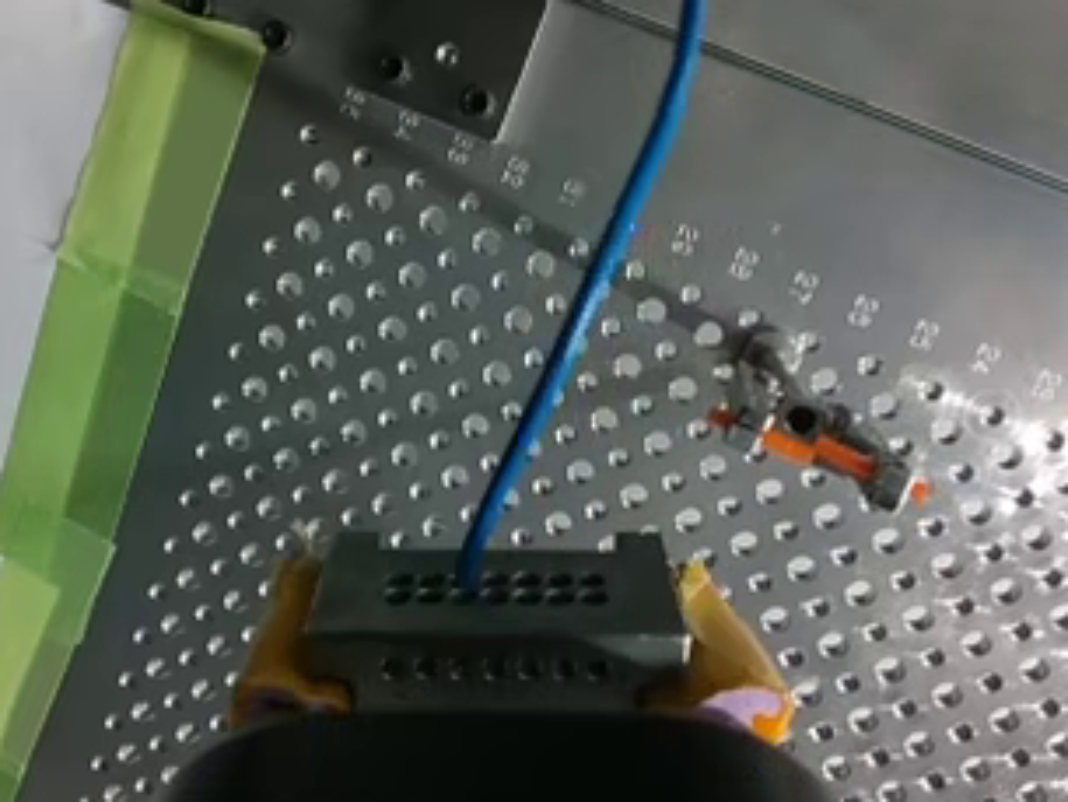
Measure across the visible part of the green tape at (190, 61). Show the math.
True size ≈ 4.8 cm
Opposite edges: (20, 417), (137, 453)
Size in the image = sqrt((137 - 20)^2 + (453 - 417)^2) = 122 px
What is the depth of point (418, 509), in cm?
37.7
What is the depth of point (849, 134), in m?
0.326
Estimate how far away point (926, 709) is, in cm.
35.6
